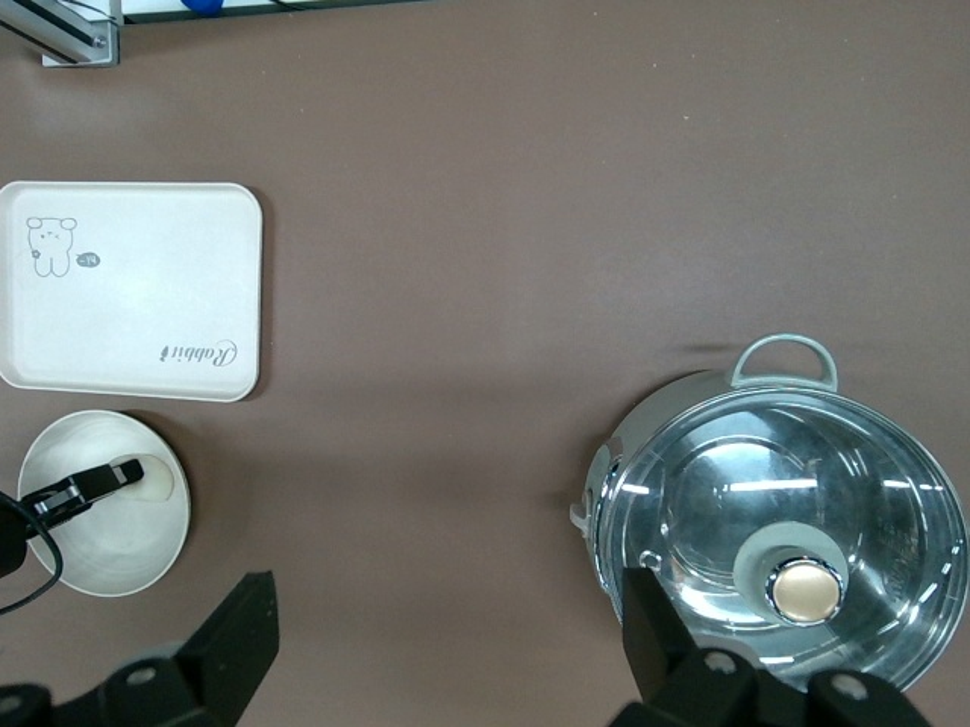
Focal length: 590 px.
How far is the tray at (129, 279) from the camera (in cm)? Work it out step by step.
Actual span ≈ 22.0 cm
Edge pixels: (129, 393), (131, 183)
Span in the image = √((131 − 129)² + (393 − 183)²) = 210 px
Distance from the camera = focal length × actual span / span in the image = 590 × 22.0 / 210 = 61.8 cm
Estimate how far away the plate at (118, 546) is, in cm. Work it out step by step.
Actual span ≈ 19.7 cm
Edge pixels: (66, 417), (152, 583)
Span in the image = √((152 − 66)² + (583 − 417)²) = 187 px
Distance from the camera = focal length × actual span / span in the image = 590 × 19.7 / 187 = 62.2 cm
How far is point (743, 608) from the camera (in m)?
0.496
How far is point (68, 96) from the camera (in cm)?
61.4
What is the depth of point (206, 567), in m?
0.620
